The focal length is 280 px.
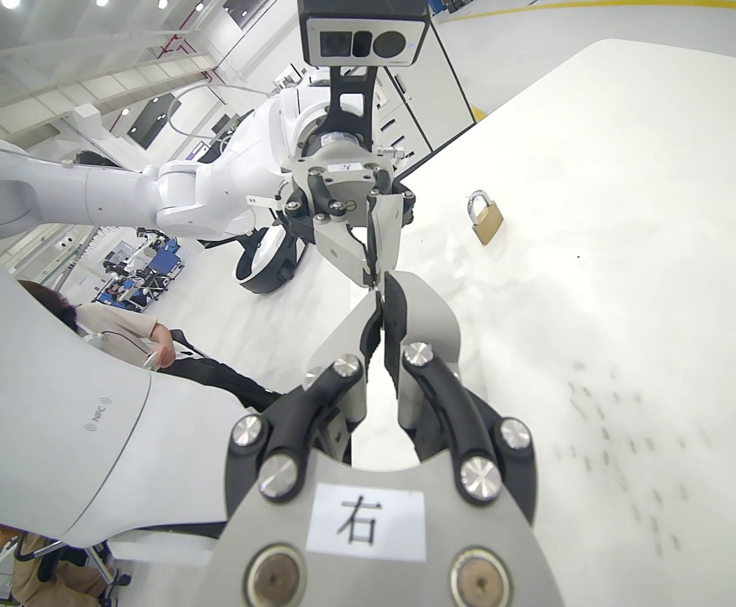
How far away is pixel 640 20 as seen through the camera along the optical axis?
159.8cm

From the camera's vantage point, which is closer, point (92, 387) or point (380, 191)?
point (380, 191)

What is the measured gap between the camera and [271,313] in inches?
97.03

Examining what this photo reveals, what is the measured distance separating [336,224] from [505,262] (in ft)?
0.74

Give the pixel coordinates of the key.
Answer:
(375, 283)

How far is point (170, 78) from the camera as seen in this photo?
15.710ft

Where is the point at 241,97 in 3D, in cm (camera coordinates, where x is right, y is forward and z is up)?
(-235.7, 501.2, 368.3)

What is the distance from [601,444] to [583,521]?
0.05 m

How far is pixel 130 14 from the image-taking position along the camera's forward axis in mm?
3638

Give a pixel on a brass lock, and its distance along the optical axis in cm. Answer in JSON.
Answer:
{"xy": [486, 221], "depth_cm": 33.3}

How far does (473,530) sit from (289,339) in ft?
6.79

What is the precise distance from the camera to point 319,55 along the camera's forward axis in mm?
146

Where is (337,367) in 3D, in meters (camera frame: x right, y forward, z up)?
(-0.009, 0.083, -0.022)

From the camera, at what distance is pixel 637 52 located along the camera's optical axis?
358 mm

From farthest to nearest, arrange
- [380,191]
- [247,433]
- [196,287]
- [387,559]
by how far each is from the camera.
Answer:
1. [196,287]
2. [380,191]
3. [247,433]
4. [387,559]

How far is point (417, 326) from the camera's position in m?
0.09

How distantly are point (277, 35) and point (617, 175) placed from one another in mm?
6679

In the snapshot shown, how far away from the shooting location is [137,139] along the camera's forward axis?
15.526ft

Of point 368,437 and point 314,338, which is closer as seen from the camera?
point 368,437
